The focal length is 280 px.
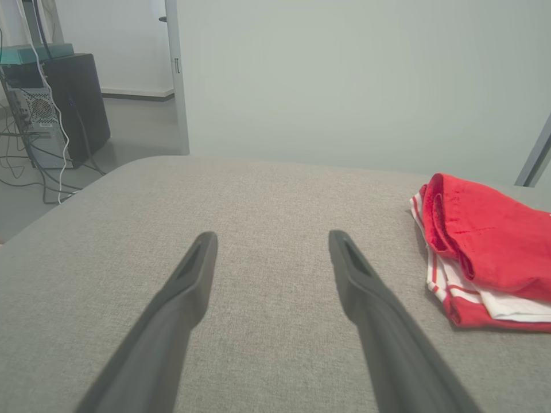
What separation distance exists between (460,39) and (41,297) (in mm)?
877

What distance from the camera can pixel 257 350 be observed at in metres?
0.20

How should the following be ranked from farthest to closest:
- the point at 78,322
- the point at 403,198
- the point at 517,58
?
the point at 517,58
the point at 403,198
the point at 78,322

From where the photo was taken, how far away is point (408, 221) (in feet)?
1.10

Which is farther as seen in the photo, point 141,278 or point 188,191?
point 188,191

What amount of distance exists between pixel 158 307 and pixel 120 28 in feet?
10.76

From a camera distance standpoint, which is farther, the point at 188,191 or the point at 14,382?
the point at 188,191

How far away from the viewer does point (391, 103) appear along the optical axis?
2.385 ft

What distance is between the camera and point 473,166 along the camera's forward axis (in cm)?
77.5

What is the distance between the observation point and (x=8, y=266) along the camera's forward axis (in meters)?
0.27

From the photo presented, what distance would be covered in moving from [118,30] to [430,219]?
3211mm

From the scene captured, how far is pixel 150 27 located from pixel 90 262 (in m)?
2.95

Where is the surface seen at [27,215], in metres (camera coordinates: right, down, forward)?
(-0.925, 0.035, 1.029)

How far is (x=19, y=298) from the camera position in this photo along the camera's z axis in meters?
0.23

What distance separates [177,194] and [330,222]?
8.02 inches

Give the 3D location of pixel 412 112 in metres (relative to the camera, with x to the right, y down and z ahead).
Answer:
(0.355, -0.244, 0.729)

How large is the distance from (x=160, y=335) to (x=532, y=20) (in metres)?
0.92

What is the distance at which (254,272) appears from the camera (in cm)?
25.5

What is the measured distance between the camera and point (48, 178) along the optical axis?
1275 mm

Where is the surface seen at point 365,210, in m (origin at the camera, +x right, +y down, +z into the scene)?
(0.113, 0.005, 0.353)

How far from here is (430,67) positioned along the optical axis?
0.68 m

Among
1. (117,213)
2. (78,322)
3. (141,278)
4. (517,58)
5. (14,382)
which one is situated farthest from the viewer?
(517,58)

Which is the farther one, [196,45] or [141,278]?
[196,45]
